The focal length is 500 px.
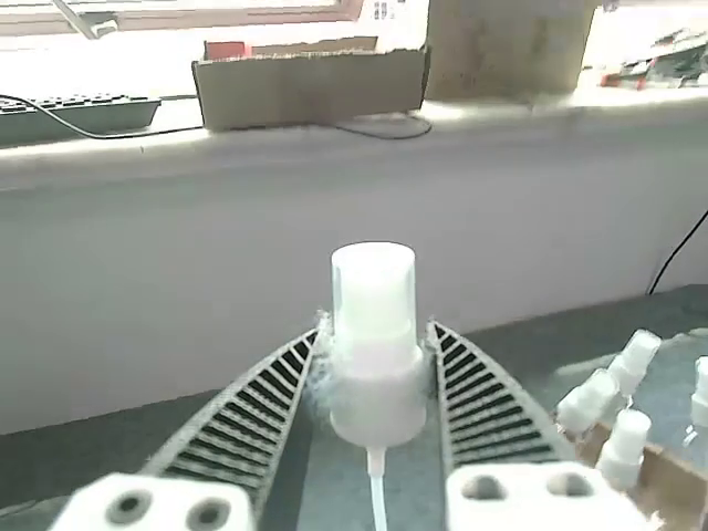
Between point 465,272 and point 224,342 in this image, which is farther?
point 465,272

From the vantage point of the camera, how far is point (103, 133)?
0.403m

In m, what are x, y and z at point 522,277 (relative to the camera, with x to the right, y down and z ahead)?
(0.209, 0.015, 0.620)

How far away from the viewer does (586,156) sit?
0.578 m

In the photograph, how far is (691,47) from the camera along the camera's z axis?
0.650 meters

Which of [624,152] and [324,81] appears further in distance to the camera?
[624,152]

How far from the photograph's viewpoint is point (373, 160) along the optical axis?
0.486 metres

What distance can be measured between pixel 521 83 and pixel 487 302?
269mm

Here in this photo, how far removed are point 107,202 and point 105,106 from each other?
0.253 feet

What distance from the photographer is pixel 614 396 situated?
1.192ft

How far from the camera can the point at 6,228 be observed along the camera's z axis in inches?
15.69

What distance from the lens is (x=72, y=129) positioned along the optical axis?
39.4 centimetres

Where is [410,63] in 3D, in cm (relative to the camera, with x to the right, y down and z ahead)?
(5.0, -17.9, 44.4)

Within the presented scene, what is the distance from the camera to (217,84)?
0.395m

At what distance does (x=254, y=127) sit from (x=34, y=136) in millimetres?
169

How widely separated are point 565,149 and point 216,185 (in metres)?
0.385

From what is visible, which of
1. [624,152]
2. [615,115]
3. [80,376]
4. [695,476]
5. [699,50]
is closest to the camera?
[695,476]

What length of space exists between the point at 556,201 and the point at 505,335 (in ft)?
0.576

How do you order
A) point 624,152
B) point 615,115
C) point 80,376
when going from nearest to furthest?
point 80,376, point 615,115, point 624,152

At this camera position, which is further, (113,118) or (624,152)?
(624,152)

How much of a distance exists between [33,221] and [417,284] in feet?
1.226

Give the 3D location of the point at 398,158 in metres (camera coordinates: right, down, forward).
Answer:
(0.044, -0.106, 0.496)

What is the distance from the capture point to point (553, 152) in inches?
22.03
